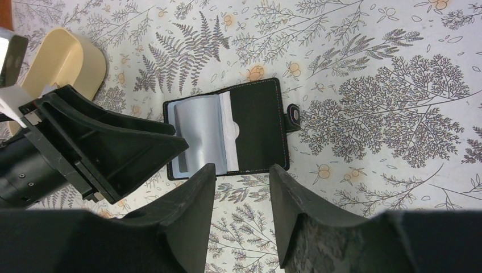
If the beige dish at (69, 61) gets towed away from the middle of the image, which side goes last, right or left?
right
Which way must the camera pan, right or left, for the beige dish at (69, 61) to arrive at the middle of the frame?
left
